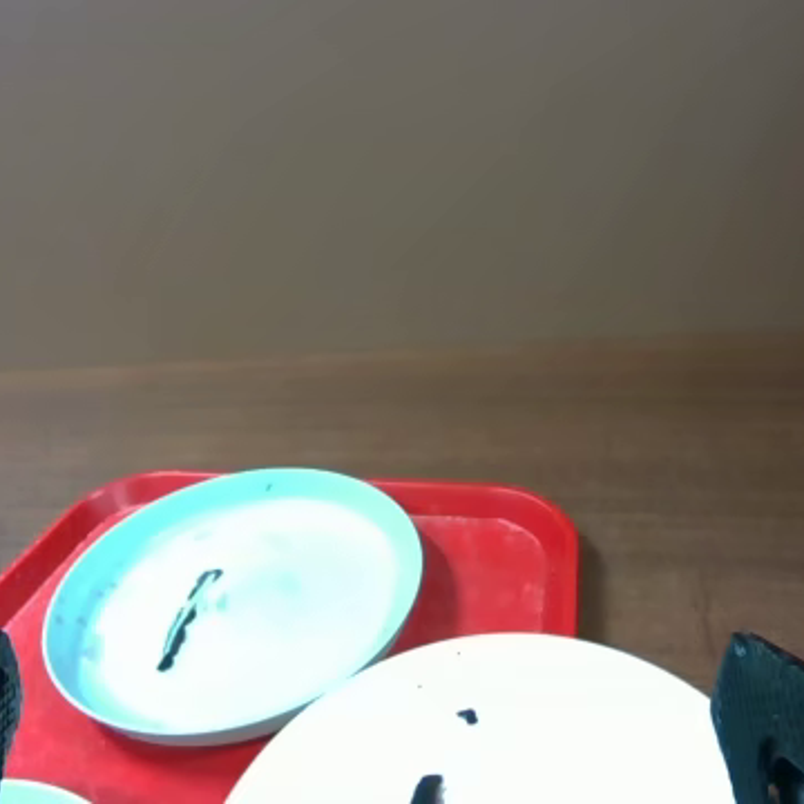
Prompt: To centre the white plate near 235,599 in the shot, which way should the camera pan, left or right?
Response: Left

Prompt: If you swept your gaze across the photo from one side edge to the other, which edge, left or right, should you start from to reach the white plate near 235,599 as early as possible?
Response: Left

